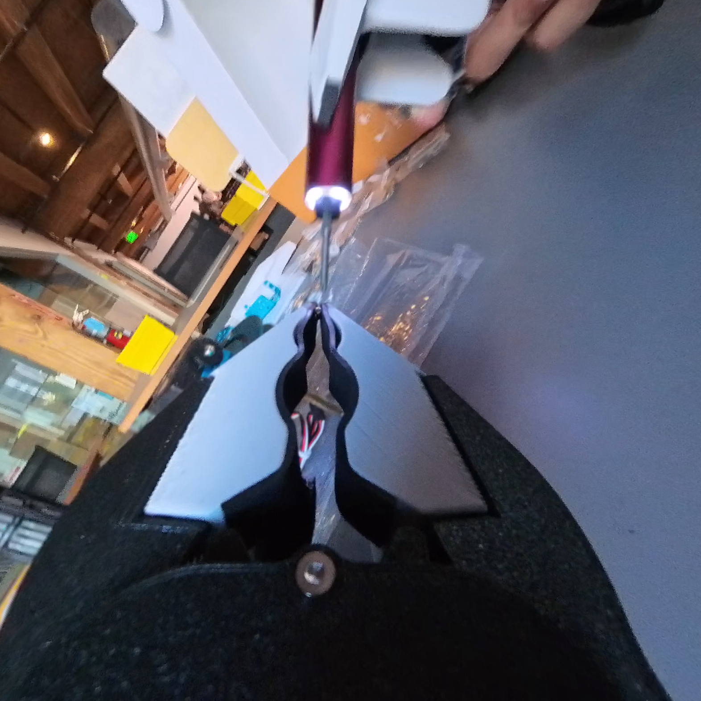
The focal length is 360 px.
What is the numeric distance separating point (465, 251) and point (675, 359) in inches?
5.04

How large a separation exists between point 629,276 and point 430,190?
20.1 centimetres

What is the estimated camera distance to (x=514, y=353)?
0.532ft

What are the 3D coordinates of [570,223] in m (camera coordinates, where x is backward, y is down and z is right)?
(-0.176, -0.060, 0.102)

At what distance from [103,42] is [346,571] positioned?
16.911 ft

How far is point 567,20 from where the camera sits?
0.562 feet

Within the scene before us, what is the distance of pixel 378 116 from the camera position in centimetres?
38.4

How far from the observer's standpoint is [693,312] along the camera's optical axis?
12.2cm

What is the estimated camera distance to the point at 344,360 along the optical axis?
0.102 m

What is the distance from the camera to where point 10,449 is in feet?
11.271

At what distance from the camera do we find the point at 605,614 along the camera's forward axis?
0.182 feet

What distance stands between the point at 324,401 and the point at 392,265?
12.9 centimetres

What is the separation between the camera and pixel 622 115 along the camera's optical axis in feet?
0.613

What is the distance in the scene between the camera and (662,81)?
0.179 m

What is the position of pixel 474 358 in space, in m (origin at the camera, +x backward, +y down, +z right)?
(-0.177, 0.003, 0.058)

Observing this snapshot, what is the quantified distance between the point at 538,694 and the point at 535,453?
3.94 inches

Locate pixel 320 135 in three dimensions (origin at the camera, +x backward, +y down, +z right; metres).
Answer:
(-0.139, -0.085, -0.013)

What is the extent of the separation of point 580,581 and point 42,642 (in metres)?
0.077
